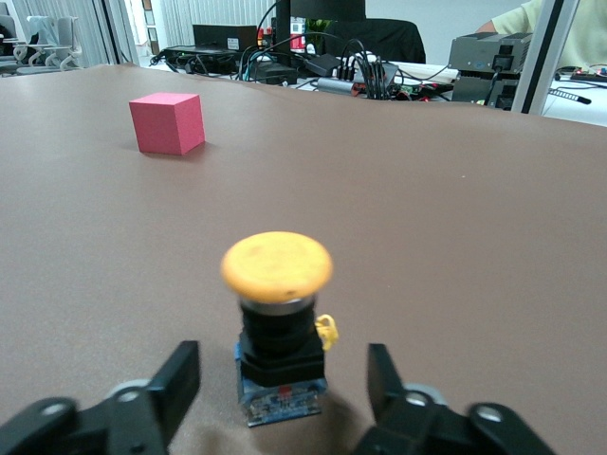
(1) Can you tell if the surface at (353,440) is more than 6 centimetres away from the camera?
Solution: Yes.
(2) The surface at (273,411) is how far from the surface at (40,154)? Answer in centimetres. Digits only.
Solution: 45.9
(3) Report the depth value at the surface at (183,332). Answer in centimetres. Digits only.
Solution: 19.7
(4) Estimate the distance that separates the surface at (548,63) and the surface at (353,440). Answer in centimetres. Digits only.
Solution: 58.6
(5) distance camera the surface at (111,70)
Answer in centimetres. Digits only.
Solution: 105.6
